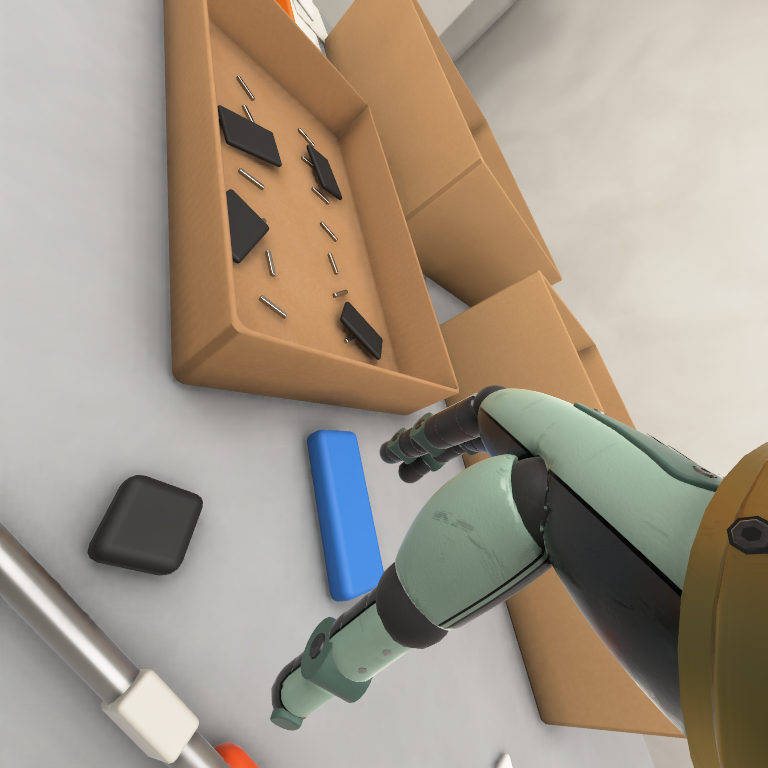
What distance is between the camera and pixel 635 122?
1.514m

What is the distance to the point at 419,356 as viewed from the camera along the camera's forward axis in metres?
0.526

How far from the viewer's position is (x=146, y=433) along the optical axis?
25.7cm

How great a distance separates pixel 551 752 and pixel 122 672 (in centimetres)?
57.0

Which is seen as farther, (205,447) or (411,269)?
(411,269)

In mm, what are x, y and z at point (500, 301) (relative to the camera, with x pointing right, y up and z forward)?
(191, 135, 607)

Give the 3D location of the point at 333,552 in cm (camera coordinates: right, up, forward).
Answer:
(-4.3, -14.5, 31.8)

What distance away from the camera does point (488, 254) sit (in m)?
0.800

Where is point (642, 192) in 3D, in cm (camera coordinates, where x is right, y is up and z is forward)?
(102.0, 75.6, 146.1)

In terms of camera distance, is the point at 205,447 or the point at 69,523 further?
the point at 205,447

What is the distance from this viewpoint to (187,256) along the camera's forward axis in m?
0.298

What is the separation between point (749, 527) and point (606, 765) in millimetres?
856

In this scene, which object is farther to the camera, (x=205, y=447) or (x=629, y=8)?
(x=629, y=8)

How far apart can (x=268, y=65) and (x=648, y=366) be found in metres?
1.463

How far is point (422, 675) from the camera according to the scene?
36.3 centimetres

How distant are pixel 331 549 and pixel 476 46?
2.748 meters

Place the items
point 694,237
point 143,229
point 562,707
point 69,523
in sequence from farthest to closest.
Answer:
point 694,237, point 562,707, point 143,229, point 69,523

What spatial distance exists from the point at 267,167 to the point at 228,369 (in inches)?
13.98

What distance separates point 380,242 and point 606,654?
0.647 m

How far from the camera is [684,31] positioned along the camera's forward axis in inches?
57.21

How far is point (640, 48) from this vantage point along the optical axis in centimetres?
154.4

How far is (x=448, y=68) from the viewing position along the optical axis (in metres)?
1.028

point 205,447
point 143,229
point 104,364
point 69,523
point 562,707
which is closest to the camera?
point 69,523
